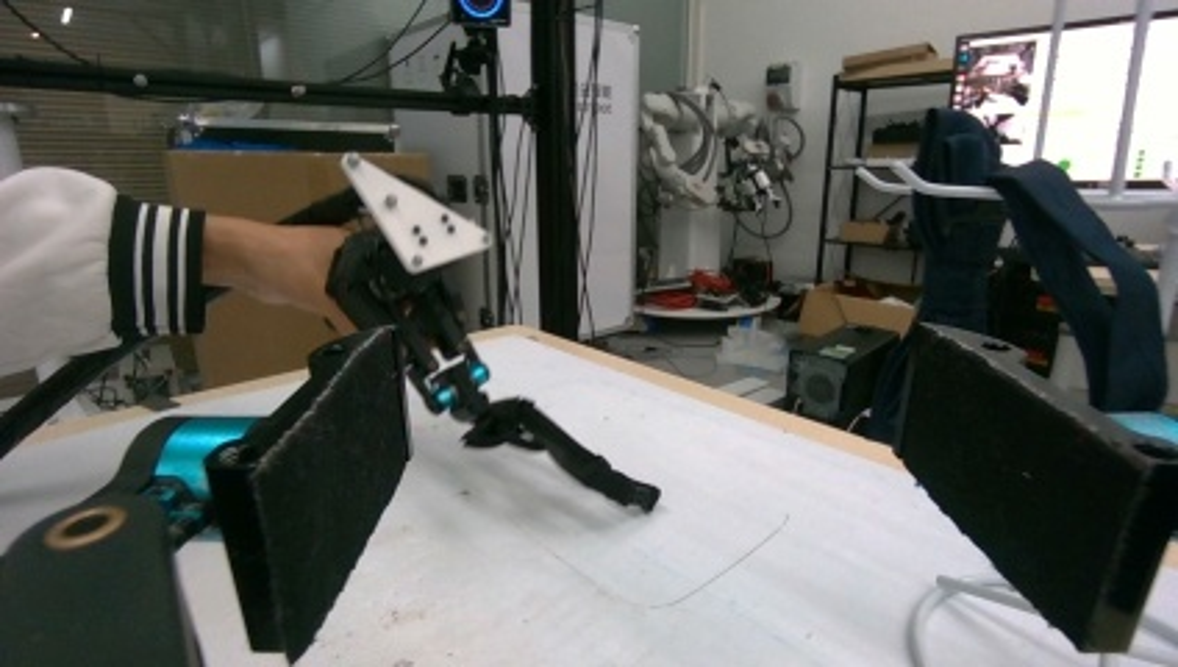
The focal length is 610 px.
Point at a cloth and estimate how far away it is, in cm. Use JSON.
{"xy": [101, 251], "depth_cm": 33.4}
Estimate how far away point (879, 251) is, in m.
3.123
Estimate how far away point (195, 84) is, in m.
1.054
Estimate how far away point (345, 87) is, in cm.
121.9
